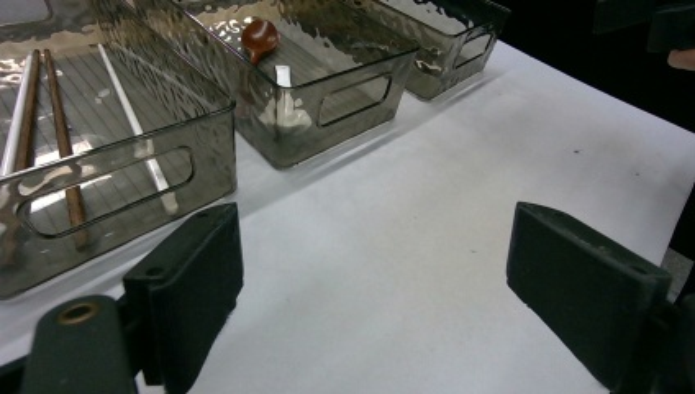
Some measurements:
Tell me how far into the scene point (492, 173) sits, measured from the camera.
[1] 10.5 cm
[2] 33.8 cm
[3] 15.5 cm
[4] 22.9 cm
2
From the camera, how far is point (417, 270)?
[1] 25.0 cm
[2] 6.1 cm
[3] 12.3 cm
1
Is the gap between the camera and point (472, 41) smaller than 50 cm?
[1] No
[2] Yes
2
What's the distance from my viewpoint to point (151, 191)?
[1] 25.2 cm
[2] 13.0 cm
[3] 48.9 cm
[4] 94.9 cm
1
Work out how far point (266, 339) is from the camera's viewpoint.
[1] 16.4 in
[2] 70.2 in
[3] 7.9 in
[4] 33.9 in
3
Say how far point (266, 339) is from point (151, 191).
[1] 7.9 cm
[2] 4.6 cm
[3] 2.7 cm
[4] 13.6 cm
4
